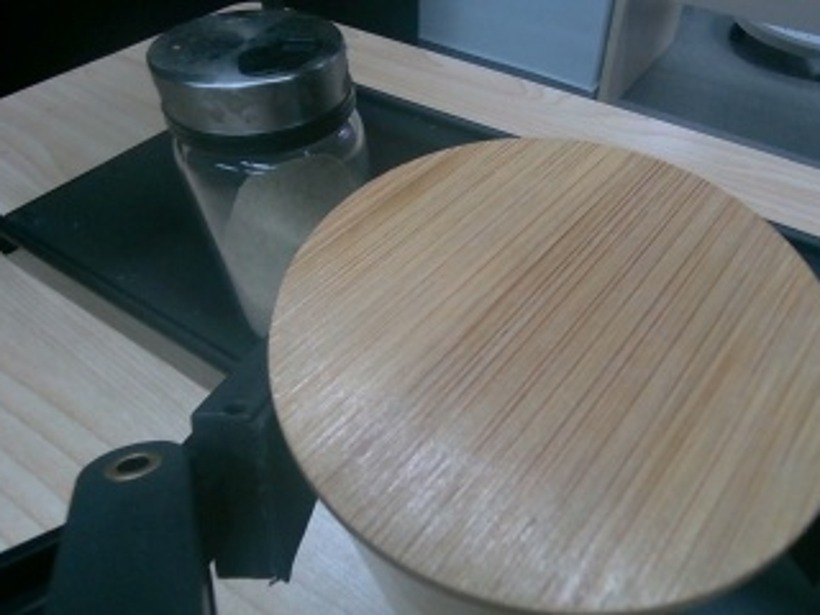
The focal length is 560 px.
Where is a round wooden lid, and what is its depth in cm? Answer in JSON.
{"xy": [562, 383], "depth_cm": 7.0}
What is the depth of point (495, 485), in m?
0.061
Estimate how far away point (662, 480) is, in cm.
6.2
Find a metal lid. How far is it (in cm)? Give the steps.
Position in the image: (249, 70)
Opposite edges: (157, 88), (344, 57)
Size in pixels = √((344 − 157)² + (88 − 57)²) = 190 px
Actual size ≈ 4.9 cm
Distance from the camera = focal length × actual size ÷ size in pixels = 560 × 4.9 ÷ 190 = 14.4 cm
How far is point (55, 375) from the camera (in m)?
0.213
